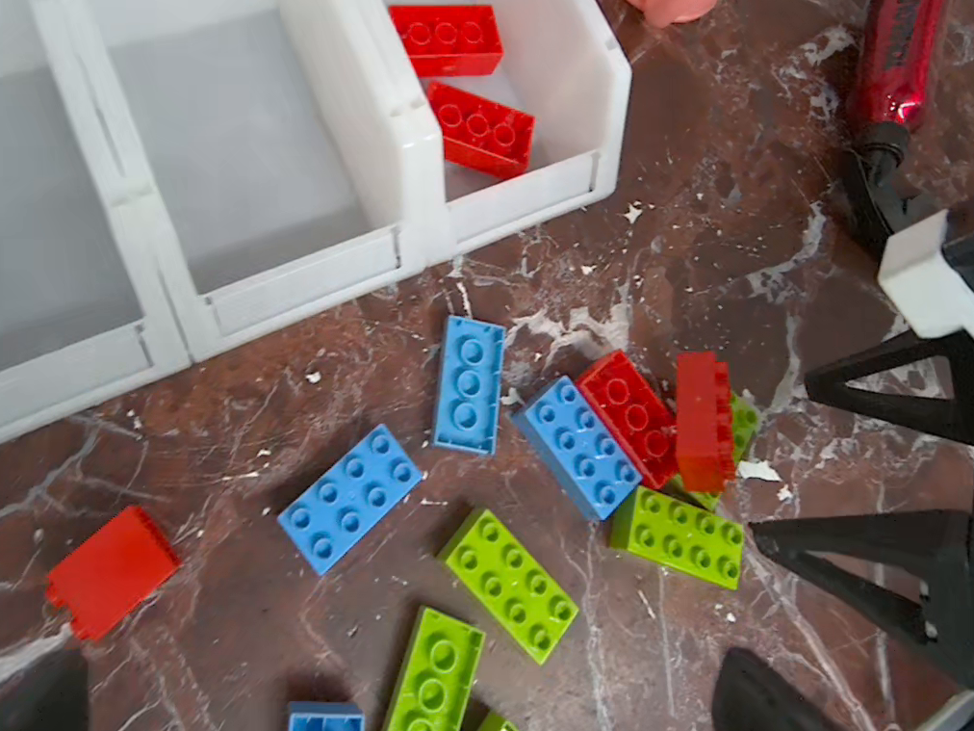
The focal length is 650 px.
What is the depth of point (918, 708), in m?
0.360
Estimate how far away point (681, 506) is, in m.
0.337
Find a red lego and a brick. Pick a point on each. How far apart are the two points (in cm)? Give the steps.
Red lego: at (637, 417), depth ~ 34.5 cm
Brick: at (445, 642), depth ~ 30.4 cm
Gap across the image ~ 14.1 cm
Depth gap = 34.5 - 30.4 = 4.1 cm
Straight-line distance = sqrt(gap across the image**2 + depth gap**2) = sqrt(14.1**2 + 4.1**2) = 14.7 cm
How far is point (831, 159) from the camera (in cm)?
44.7
